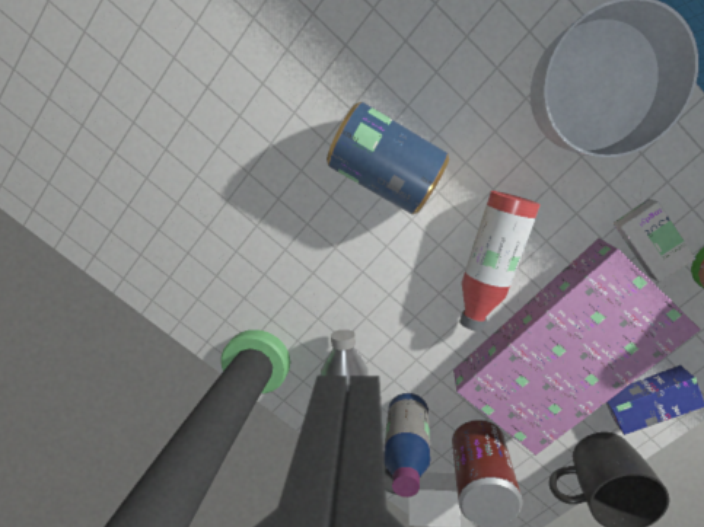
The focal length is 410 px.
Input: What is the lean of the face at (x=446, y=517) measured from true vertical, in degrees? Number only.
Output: 90
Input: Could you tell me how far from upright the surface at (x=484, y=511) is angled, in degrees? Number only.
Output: 90
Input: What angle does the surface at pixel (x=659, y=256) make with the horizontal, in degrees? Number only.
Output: 0
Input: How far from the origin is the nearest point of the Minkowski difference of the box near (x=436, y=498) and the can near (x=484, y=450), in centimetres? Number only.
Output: 2.9
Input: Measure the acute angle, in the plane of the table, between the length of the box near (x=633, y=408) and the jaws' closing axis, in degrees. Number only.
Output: 29
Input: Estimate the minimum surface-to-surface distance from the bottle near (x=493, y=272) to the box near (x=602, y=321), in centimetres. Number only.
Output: 2.7
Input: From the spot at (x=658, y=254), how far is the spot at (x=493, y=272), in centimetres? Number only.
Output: 19.0
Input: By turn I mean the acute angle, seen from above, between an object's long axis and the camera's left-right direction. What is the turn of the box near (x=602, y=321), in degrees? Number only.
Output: 51
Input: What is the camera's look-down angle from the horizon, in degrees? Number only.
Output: 70
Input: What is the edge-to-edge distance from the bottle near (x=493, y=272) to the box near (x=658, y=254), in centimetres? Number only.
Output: 9.7
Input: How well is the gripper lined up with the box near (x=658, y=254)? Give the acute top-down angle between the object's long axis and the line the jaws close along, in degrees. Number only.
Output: 50
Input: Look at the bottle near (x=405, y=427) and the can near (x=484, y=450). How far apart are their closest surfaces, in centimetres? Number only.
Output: 4.4
